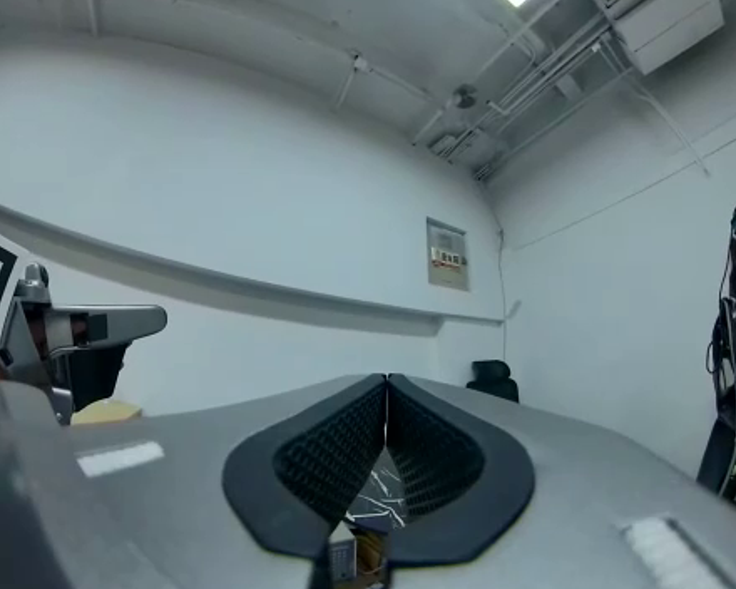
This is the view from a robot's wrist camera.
Prompt: The spot at pixel (430,209) is how far from the camera in centimeters? Round it. Don't use digits.
Response: One hundred eighty-five centimetres.

Prompt: depth from camera for the spot at pixel (490,131)
Use centimeters. Round it. Don't use digits.
Response: One hundred eighty-one centimetres.

Prompt: Of the two, the spot at pixel (564,134) and the spot at pixel (541,79), which is closest to the camera?
Response: The spot at pixel (541,79).

Prompt: Is the spot at pixel (295,47) nearer the camera than the spot at pixel (554,221) is?
Response: Yes.

Prompt: Depth to the spot at pixel (348,323), please. Use centimeters. Round it. Don't use digits.
Response: One hundred fifty-three centimetres.

